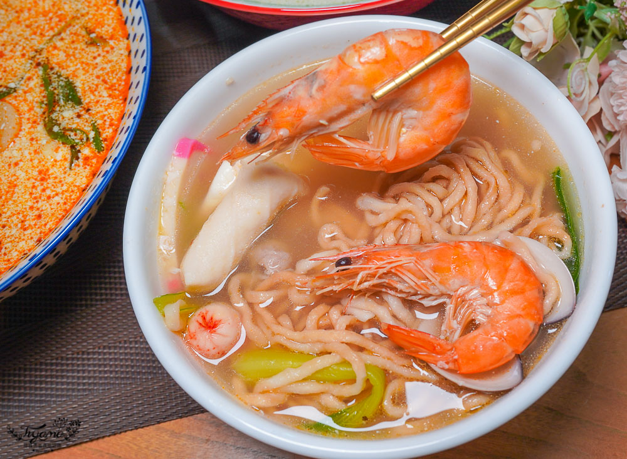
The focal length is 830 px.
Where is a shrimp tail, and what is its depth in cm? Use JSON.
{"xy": [344, 152], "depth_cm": 31.0}
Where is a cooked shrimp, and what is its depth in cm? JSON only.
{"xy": [352, 100], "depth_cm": 29.5}
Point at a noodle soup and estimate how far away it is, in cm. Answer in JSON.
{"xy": [347, 229], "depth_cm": 33.4}
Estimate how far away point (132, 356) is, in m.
0.347
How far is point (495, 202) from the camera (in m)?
0.328
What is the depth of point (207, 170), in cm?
34.9
